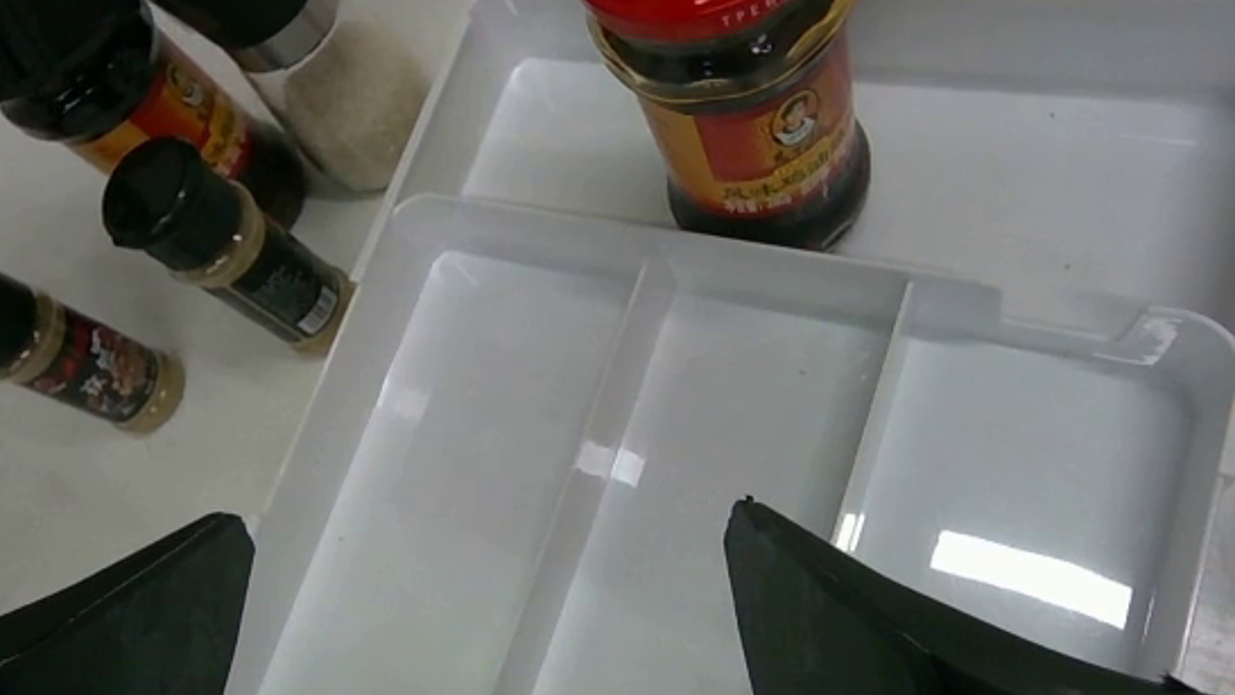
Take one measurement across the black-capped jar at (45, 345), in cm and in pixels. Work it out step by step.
True size ≈ 3.5 cm
Edges: (29, 389), (61, 304)
Size in pixels = √((61 − 29)² + (389 − 304)²) = 91 px
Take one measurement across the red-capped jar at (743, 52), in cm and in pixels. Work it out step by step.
True size ≈ 6.1 cm
Edges: (606, 61), (846, 47)
Size in pixels = √((846 − 606)² + (61 − 47)²) = 240 px
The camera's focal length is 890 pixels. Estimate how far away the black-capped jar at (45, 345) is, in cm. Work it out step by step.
Distance = focal length × true size / size in pixels = 890 × 3.5 / 91 = 34.2 cm
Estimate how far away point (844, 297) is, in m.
0.28
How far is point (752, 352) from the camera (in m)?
0.30
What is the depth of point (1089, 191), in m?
0.28
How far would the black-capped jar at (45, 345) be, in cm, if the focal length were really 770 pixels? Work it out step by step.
Distance = focal length × true size / size in pixels = 770 × 3.5 / 91 = 29.6 cm
